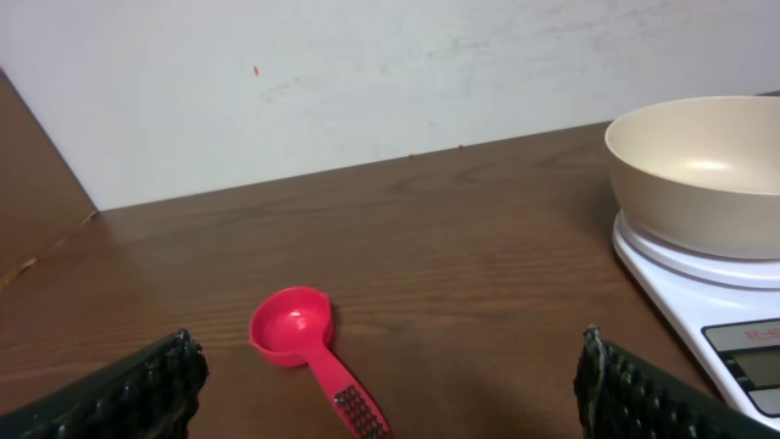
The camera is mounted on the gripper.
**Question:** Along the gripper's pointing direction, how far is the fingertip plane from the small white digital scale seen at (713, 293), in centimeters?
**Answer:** 14

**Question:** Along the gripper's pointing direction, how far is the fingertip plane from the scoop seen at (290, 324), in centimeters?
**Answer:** 19

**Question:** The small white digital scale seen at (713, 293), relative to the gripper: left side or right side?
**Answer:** right

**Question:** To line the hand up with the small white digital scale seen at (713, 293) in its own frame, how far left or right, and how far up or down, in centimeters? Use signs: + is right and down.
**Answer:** [21, 9]

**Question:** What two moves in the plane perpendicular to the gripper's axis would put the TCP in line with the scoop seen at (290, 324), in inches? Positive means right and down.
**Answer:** [-3, 6]

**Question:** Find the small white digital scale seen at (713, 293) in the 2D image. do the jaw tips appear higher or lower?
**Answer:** lower

